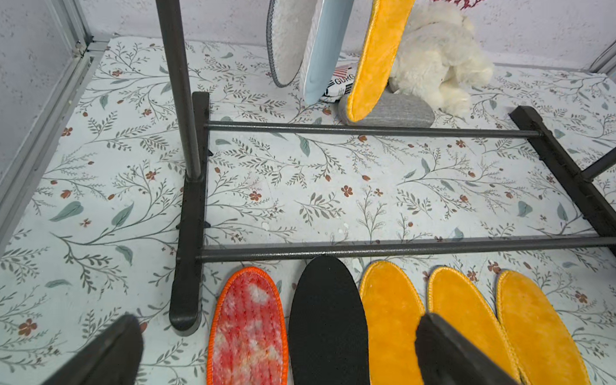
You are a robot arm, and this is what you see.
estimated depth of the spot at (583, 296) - 15 inches
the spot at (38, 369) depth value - 10 inches
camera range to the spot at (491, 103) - 24 inches
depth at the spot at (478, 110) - 23 inches
